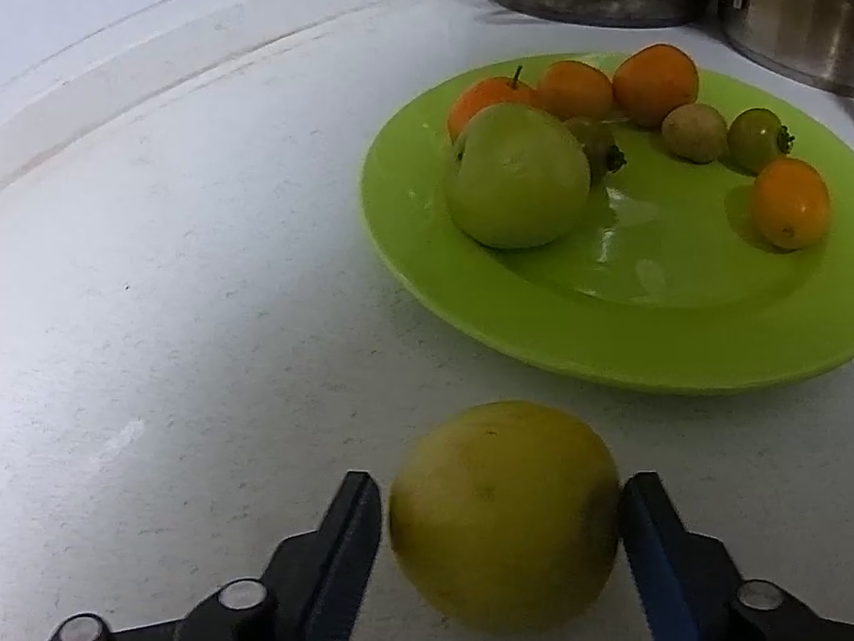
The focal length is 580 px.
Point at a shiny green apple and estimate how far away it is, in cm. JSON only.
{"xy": [519, 175], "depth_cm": 17.5}
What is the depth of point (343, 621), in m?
0.09
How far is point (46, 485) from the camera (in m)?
0.14
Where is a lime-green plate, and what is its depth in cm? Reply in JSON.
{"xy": [661, 295], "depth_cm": 18.8}
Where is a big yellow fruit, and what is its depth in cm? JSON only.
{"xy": [504, 503], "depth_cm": 10.0}
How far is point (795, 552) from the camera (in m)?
0.13
